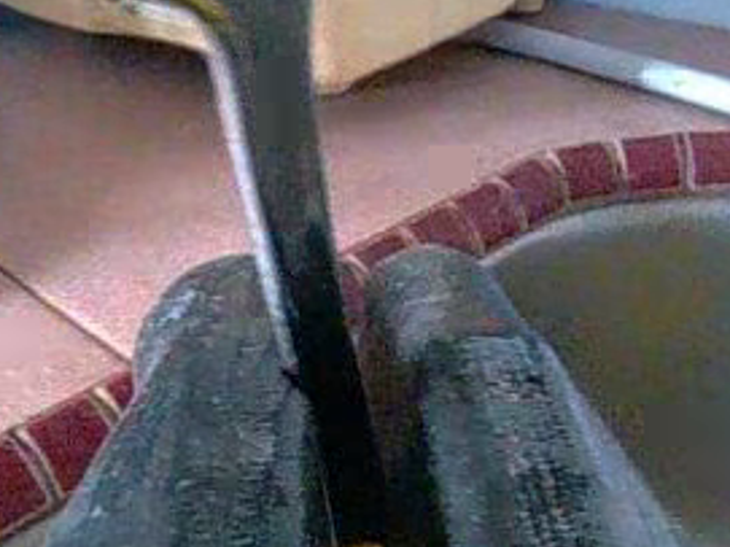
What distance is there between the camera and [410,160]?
1.073 feet

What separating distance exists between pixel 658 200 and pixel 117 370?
0.536 ft

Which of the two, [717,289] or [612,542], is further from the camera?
[717,289]

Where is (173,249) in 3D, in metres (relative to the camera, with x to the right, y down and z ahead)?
(-0.053, -0.007, 0.290)

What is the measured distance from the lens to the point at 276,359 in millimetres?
74

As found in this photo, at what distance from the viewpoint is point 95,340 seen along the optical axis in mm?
254

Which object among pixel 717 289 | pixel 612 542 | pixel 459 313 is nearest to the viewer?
pixel 612 542

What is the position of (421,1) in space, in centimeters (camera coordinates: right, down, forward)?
(1.6, -8.4, 33.6)

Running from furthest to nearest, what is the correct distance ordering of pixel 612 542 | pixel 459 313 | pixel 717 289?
pixel 717 289 > pixel 459 313 > pixel 612 542

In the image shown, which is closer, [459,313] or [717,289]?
[459,313]

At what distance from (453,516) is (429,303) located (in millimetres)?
22

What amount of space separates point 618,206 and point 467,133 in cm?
5.3

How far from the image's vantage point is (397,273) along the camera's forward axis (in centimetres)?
9.0

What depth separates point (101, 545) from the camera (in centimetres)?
6.0

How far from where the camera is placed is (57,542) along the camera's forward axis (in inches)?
2.46

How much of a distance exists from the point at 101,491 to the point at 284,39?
0.030 m

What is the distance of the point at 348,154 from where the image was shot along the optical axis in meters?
0.332

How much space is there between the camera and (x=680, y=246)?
1.037 feet

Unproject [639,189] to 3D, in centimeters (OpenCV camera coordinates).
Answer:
(7.7, -2.4, 31.8)

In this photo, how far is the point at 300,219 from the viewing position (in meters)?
0.069

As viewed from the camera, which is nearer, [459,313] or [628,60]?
[459,313]

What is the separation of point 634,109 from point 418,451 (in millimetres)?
294
